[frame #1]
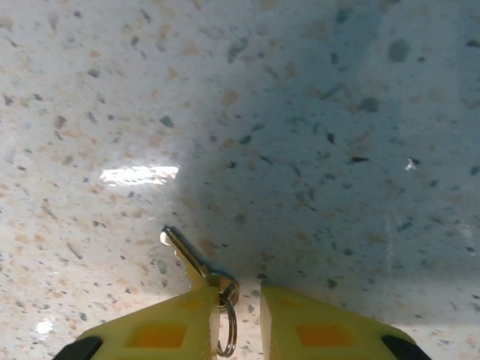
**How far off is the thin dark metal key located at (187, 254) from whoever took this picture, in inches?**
~3.4 in.

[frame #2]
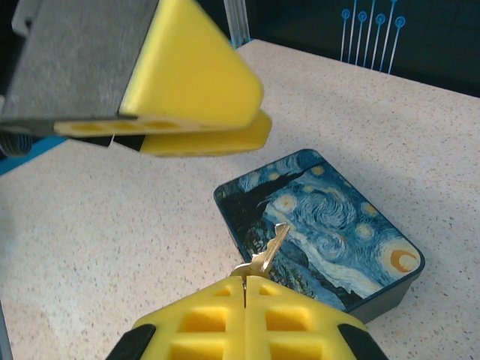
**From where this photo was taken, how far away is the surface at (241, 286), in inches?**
~3.2 in.

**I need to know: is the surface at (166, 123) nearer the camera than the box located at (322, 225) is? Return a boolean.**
True

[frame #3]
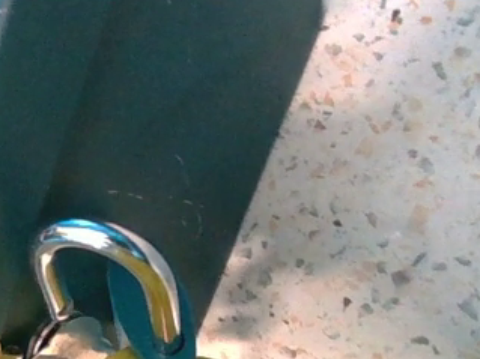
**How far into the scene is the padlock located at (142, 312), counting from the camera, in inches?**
~3.7 in.

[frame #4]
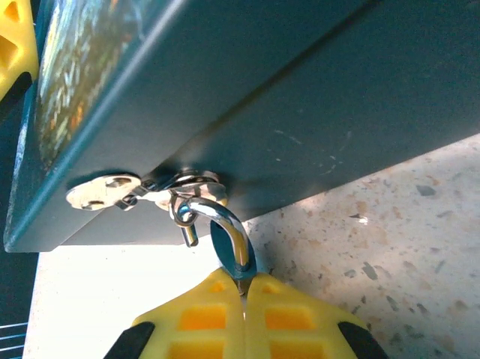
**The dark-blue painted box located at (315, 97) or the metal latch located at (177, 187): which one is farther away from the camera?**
The metal latch.

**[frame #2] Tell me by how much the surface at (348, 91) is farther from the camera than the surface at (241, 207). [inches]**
~9.6 in.

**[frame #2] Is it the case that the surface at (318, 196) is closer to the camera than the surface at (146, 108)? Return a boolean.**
False

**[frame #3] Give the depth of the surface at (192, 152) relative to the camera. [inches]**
~4.3 in.

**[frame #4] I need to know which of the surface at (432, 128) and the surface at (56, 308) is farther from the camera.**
The surface at (56, 308).

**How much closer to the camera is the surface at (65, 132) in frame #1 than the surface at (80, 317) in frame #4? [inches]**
7.4 in.

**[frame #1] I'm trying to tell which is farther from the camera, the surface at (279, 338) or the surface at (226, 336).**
The surface at (226, 336).

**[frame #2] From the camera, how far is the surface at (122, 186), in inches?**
~18.4 in.

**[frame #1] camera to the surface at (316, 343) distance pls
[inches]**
~2.8 in.

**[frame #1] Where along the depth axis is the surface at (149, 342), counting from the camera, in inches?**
~2.8 in.

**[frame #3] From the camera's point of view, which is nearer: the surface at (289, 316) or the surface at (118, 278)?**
The surface at (118, 278).

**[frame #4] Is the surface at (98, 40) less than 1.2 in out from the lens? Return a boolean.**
False

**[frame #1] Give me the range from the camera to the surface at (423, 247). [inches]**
~3.0 in.

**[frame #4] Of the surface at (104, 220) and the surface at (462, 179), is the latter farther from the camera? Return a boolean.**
False

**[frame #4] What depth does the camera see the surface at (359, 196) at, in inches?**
~3.4 in.

